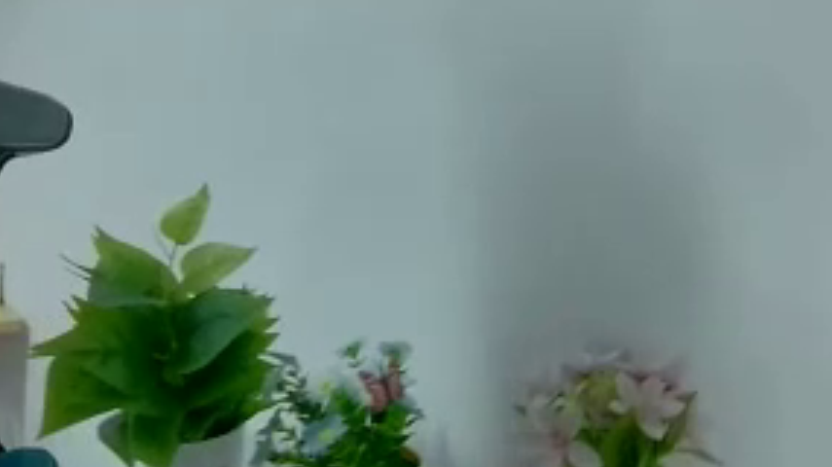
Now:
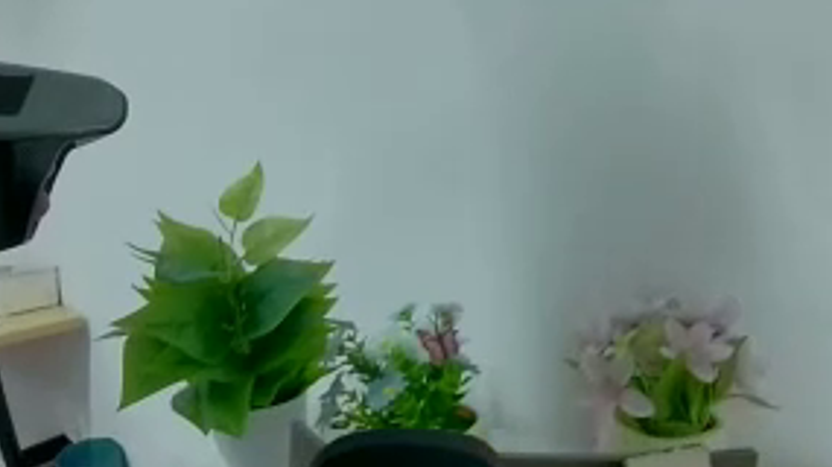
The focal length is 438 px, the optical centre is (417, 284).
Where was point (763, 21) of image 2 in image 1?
[731, 80]
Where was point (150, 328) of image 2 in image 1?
[74, 355]
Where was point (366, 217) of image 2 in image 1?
[319, 245]
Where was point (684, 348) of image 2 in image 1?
[635, 403]
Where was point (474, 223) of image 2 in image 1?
[428, 260]
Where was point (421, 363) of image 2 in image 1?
[363, 405]
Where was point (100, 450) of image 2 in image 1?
[33, 461]
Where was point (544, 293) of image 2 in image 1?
[495, 336]
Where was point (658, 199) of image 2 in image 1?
[614, 250]
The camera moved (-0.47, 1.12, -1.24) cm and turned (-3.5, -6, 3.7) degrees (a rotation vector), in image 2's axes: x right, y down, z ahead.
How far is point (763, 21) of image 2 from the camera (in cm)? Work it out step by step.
In image 1: (731, 80)
Lens distortion: too large to triangulate
Estimated depth ≈ 32.4 cm
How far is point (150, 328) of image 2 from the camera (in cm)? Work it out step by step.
In image 1: (74, 355)
Lens distortion: too large to triangulate
Estimated depth ≈ 23.9 cm
